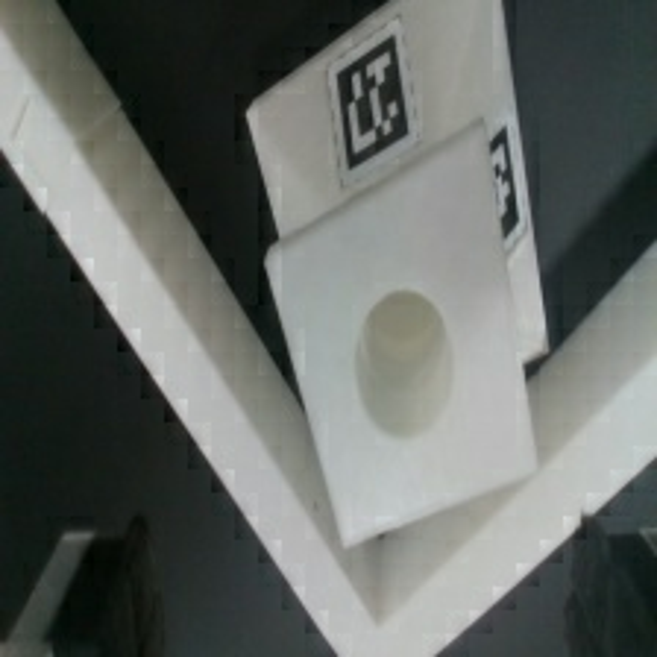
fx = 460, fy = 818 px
**Estimate the camera's range to pixel (x=329, y=83).**
Around 15.4 centimeters.

**How far is pixel (x=303, y=529) beyond pixel (x=391, y=359) as seen from the camera?**
The gap is 3.9 centimeters.

**Is pixel (x=13, y=623) nearer the camera than pixel (x=561, y=426) is?**
No.

**I want to know how far pixel (x=620, y=98) is from the camera.**
It's about 15.8 centimeters away.

**Compute the depth of pixel (x=555, y=283) in camera coordinates.**
It's 17.6 centimeters away.

